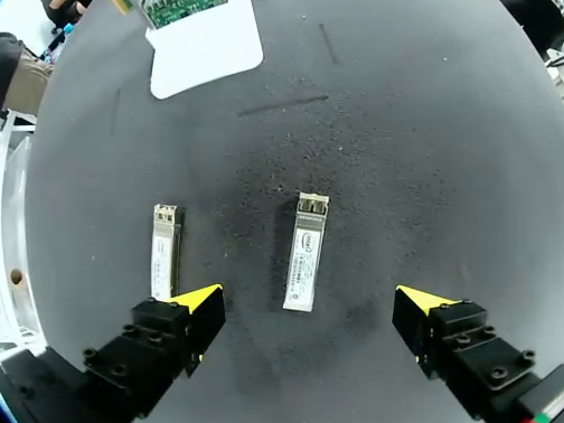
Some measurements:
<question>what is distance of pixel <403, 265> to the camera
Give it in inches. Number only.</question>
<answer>4.4</answer>
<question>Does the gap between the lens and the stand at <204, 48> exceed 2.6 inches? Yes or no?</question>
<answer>yes</answer>
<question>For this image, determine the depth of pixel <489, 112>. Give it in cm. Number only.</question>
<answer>11.3</answer>
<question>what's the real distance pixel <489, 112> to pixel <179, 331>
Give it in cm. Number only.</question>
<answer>22.7</answer>
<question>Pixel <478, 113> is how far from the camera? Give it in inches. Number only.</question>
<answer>4.5</answer>
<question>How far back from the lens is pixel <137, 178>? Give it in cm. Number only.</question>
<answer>12.8</answer>
